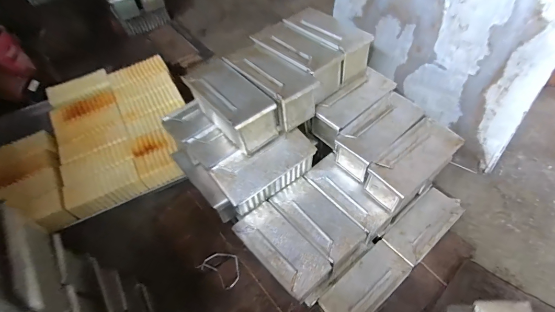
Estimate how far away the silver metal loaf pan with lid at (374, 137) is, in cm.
71.1
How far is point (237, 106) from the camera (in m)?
0.607
